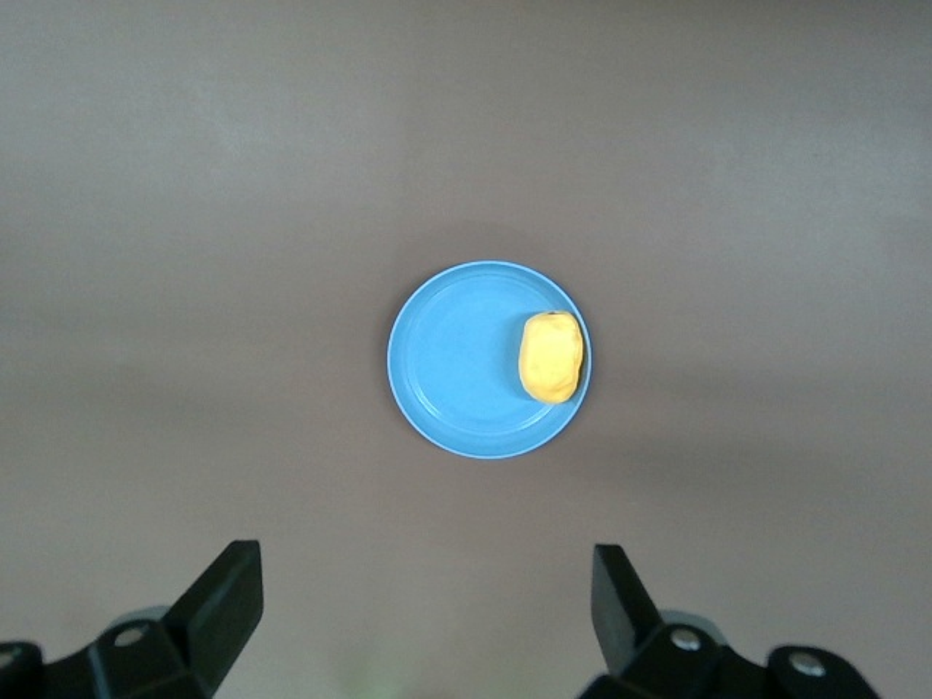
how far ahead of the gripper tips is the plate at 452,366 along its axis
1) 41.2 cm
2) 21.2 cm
1

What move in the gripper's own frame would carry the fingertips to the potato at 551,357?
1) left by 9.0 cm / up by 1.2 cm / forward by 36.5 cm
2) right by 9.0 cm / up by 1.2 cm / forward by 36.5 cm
2

